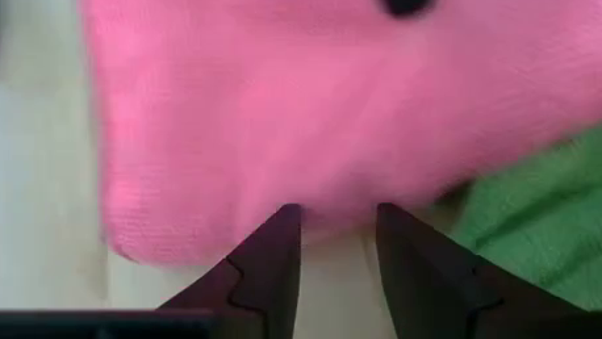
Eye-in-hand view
(1) what is distance of pixel [222, 241] to the camera
(Unit: cm)
Solution: approximately 13 cm
(2) Which of these is closer to the viewer: pixel [228, 167] or pixel [408, 243]?
Solution: pixel [408, 243]
(3) Would you say pixel [243, 107] sits under 22 cm away from the camera? (yes/no)
Solution: yes
(4) what is distance of pixel [154, 167] to the camera
(Unit: cm)
Solution: approximately 14 cm
(5) I'm wondering how far pixel [398, 250] is from pixel [222, 241]. (Unit: cm)
Solution: approximately 6 cm
(6) From the camera, how far is pixel [360, 91]? (Unit: cm)
Solution: approximately 12 cm
(7) Give me the depth of pixel [398, 250]. (Unit: cm)
Solution: approximately 9 cm
